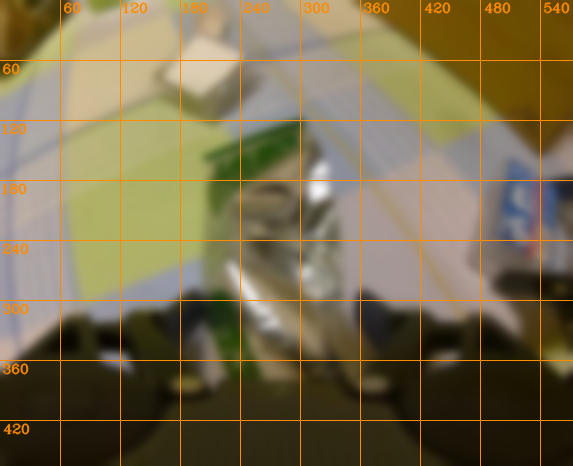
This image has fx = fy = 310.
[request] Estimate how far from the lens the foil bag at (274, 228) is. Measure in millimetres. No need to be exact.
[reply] 128 mm
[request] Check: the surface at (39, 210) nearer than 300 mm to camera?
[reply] Yes
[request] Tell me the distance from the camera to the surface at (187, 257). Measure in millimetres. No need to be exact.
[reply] 194 mm
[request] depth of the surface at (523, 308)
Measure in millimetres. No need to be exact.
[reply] 175 mm
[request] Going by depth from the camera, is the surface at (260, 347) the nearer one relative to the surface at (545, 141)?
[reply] Yes
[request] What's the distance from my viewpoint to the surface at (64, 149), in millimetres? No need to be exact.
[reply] 233 mm
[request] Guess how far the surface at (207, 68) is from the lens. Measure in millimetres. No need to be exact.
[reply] 230 mm
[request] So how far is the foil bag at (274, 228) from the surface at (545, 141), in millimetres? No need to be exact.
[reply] 279 mm
